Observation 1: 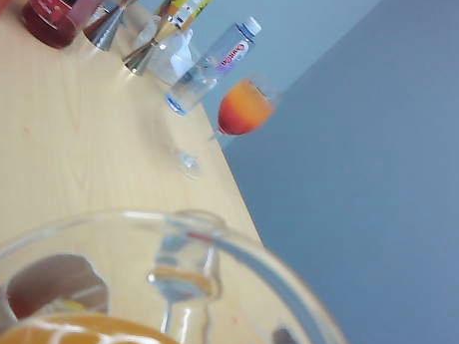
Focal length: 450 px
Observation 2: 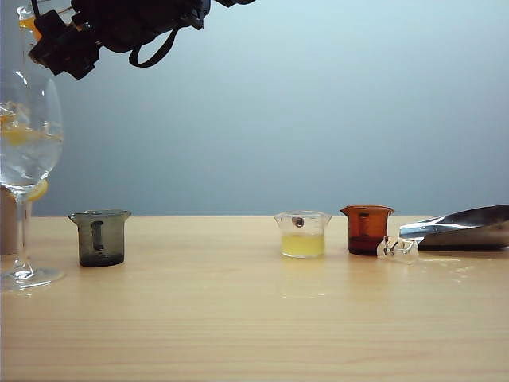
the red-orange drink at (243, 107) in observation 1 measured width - 9 cm
